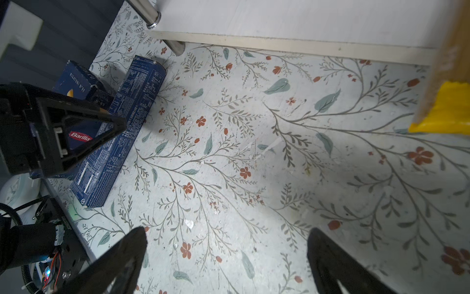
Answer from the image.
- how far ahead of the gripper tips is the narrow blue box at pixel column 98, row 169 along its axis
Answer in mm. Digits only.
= 171
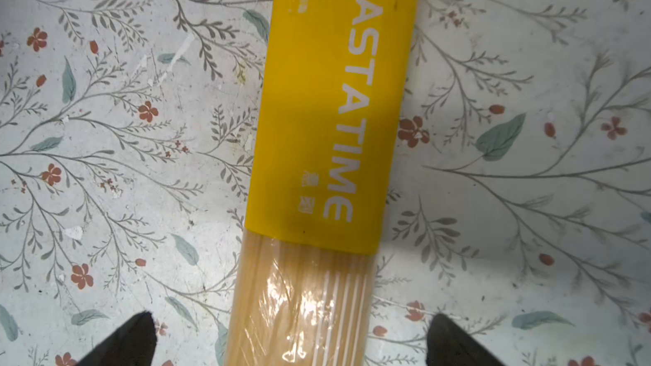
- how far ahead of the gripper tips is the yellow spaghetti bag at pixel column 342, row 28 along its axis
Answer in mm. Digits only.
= 112
